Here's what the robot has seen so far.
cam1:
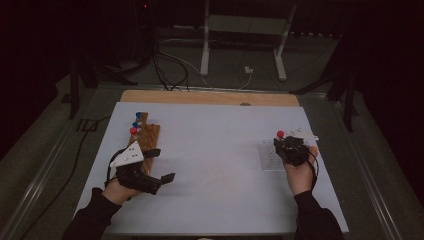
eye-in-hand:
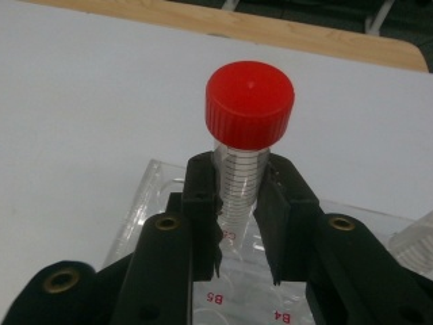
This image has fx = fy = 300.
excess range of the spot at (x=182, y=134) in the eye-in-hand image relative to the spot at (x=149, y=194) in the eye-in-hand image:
115 mm
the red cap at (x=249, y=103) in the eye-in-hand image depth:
54 mm
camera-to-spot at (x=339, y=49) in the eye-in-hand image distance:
359 mm
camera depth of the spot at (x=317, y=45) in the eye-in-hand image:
360 mm
